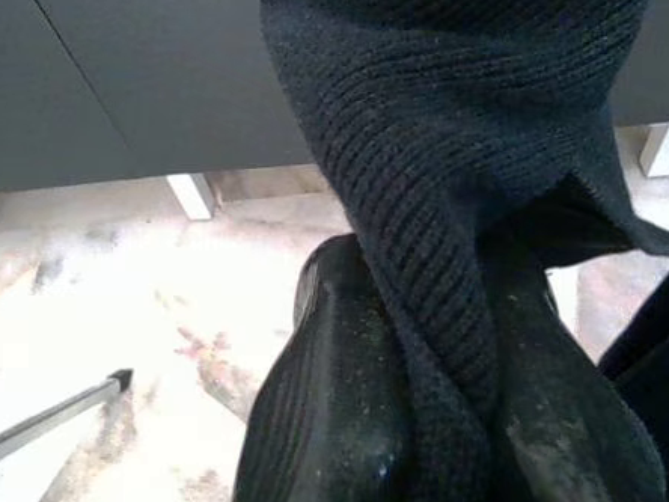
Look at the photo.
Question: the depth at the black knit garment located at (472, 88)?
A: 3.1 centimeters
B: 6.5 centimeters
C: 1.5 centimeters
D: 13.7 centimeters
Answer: B

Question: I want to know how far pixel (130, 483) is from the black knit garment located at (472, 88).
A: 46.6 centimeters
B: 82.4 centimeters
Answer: B

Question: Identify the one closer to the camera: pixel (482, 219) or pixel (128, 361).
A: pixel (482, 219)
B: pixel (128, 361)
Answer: A

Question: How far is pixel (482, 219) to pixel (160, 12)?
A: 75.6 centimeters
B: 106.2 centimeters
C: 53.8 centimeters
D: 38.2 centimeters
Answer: C

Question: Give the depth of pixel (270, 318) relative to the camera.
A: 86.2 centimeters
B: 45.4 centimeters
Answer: A

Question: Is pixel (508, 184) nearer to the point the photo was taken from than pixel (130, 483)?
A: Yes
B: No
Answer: A

